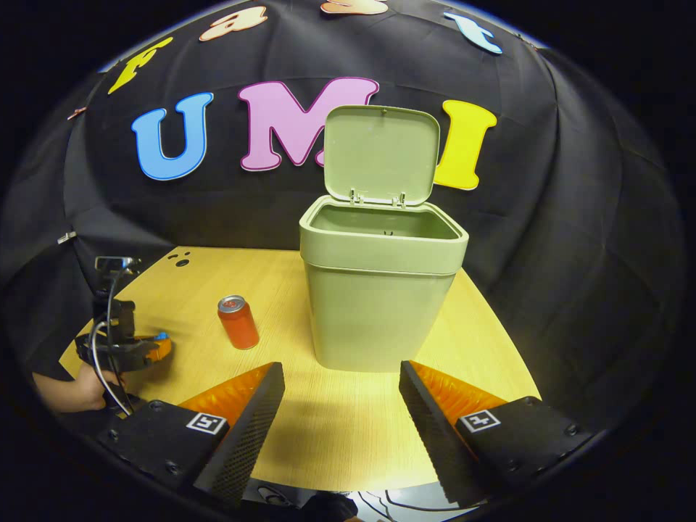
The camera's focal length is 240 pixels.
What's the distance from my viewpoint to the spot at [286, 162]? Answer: 546 millimeters.
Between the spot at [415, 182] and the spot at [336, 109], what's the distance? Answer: 197 millimeters.
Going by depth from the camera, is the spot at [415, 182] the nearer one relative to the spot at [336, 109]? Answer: Nope.
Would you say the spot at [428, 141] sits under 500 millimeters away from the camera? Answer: Yep.
